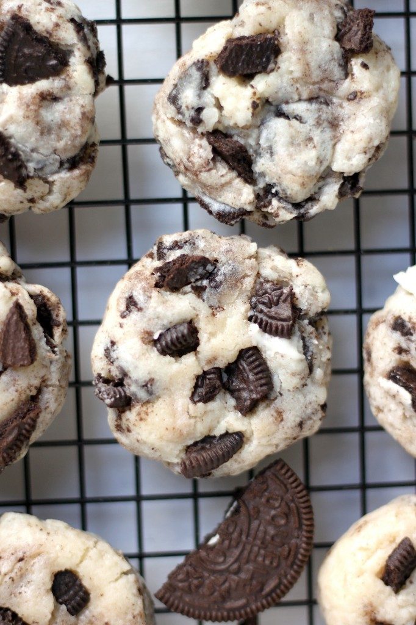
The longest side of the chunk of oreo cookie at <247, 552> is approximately 4 centimeters.
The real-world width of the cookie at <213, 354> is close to 6 centimeters.
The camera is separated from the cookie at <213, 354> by 22 centimeters.
